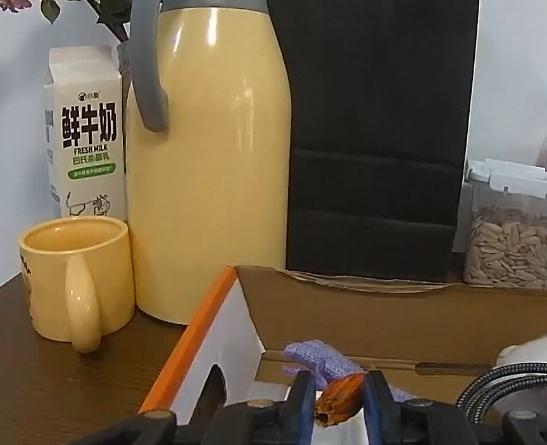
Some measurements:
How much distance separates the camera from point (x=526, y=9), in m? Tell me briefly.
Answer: Along the camera's viewing axis, point (x=526, y=9) is 0.486 meters out.
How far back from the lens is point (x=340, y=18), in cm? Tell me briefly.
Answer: Relative to the camera, point (x=340, y=18) sits at a depth of 44.2 centimeters.
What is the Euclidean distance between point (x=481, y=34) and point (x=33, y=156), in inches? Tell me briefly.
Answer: Point (x=33, y=156) lies at a distance from point (x=481, y=34) of about 25.2 inches.
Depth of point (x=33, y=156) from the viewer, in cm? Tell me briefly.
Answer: Point (x=33, y=156) appears at a camera distance of 64.7 centimeters.
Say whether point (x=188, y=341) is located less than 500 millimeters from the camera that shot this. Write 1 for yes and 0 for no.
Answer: 1
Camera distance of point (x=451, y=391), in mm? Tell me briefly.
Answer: Looking through the camera, point (x=451, y=391) is about 289 millimeters away.
